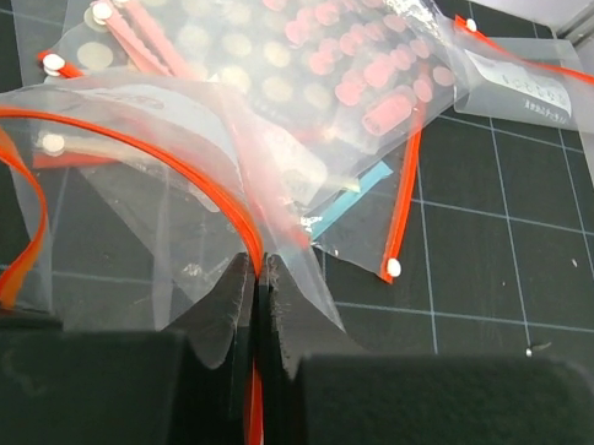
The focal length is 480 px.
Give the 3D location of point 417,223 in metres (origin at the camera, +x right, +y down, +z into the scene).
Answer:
(0.113, 0.001, 0.459)

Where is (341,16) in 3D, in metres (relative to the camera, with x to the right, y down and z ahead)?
(0.046, -0.214, 0.497)

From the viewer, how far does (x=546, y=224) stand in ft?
1.72

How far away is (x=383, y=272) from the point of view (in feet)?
1.37

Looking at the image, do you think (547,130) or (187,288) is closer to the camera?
(187,288)

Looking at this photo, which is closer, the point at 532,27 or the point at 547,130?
the point at 547,130

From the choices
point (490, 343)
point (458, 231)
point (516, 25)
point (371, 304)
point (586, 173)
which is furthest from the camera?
point (516, 25)

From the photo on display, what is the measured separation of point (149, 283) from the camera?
1.133ft

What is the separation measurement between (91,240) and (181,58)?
0.18 metres

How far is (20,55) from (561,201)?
555mm

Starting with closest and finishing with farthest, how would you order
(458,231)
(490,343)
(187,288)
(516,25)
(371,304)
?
(187,288), (371,304), (490,343), (458,231), (516,25)

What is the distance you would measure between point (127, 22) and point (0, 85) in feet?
0.39

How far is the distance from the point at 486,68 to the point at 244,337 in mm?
530

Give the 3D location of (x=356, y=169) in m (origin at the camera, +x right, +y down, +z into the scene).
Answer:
(0.054, -0.049, 0.445)

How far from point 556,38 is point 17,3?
66.2 cm

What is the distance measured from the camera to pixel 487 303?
18.00 inches

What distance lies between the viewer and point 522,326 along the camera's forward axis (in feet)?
1.52

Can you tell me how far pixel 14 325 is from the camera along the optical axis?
6.63 inches

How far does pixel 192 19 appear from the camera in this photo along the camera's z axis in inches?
17.24

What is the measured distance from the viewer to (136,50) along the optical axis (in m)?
0.40

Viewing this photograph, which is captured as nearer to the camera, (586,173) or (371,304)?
(371,304)

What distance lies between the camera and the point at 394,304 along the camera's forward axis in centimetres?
41.9

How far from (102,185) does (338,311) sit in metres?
0.21
